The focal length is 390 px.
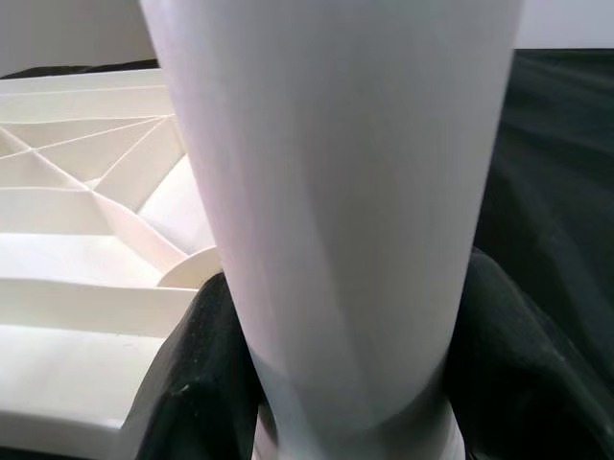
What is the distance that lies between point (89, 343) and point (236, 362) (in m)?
0.133

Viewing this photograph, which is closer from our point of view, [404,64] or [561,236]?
[404,64]

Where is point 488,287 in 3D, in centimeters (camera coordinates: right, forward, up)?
(3.0, 6.3, -1.0)

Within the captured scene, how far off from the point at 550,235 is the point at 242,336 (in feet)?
0.897

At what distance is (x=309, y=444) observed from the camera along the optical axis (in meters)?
0.066

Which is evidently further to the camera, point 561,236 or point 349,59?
point 561,236

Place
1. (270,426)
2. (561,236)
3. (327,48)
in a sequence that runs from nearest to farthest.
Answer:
(327,48)
(270,426)
(561,236)

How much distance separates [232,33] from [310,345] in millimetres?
42

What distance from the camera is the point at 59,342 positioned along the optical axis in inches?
6.46

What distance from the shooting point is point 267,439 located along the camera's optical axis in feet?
0.235

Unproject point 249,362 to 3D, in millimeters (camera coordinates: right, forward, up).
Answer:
(-9, 64, -23)

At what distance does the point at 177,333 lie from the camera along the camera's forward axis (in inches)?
2.50

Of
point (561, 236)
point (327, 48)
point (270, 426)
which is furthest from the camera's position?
point (561, 236)

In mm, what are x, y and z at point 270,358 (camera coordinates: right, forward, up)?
(-6, 60, -21)

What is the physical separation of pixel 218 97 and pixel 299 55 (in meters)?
0.013

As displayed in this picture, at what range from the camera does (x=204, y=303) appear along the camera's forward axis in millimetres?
66

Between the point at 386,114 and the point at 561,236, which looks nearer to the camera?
the point at 386,114

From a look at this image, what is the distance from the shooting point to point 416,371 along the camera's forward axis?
2.32 inches

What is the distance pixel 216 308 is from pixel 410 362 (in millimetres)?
32

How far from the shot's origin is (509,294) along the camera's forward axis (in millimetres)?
62

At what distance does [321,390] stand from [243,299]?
18 millimetres

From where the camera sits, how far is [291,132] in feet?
0.166

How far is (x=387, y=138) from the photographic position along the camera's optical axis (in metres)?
0.050
